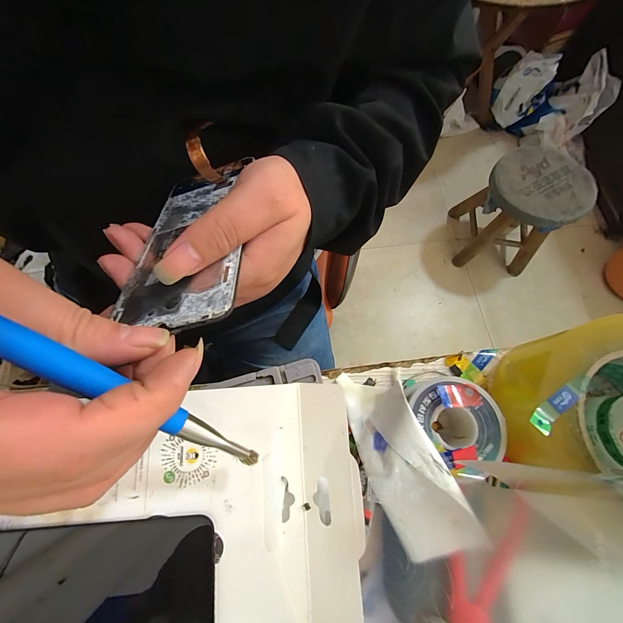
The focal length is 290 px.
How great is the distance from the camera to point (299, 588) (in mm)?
145

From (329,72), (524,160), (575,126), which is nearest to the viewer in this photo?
(329,72)

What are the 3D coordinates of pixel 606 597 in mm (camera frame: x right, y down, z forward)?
(131, 127, 128)

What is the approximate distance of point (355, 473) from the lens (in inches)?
5.76

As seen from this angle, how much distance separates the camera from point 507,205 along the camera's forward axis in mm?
831

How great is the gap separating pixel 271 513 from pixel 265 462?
25 mm

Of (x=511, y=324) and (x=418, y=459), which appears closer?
(x=418, y=459)

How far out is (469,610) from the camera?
5.20 inches

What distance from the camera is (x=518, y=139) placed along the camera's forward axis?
1184 mm

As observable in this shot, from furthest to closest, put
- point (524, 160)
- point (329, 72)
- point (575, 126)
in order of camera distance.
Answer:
point (575, 126), point (524, 160), point (329, 72)

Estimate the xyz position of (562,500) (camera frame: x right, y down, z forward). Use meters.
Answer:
(0.117, 0.088, 0.134)

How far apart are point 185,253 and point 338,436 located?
0.401 feet

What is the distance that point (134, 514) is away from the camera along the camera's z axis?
0.501ft

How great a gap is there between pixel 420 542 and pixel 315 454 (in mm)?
65

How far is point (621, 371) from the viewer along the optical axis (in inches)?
7.45

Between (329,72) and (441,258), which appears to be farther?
(441,258)

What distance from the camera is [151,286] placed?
0.510ft

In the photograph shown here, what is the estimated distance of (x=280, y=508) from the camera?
155 mm

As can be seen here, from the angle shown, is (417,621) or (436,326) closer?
(417,621)

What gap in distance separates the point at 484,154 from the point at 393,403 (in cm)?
145.5

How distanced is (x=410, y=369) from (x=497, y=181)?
871mm

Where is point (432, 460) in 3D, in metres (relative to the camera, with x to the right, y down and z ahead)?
(0.062, 0.077, 0.149)

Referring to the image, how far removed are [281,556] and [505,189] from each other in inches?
38.37
